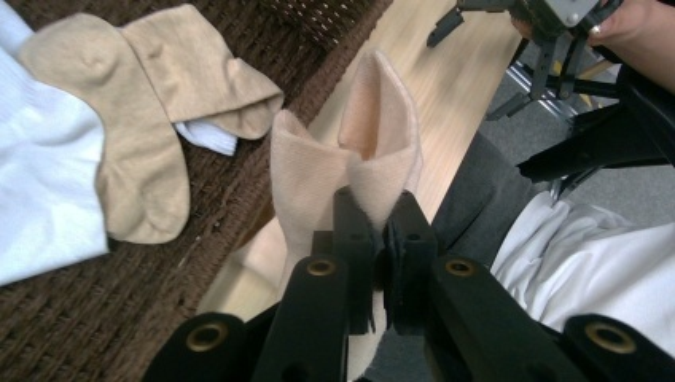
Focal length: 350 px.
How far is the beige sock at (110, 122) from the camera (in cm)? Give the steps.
Physical size: about 16.1 cm
Endpoints: (60, 22), (169, 237)
Size in the image = sqrt((169 - 60)^2 + (237 - 22)^2) = 241 px
Depth = focal length * physical size / size in the image = 350 * 16.1 / 241 = 23.4 cm
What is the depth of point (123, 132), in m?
0.247
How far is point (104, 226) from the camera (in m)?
0.236
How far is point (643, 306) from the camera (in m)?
0.347
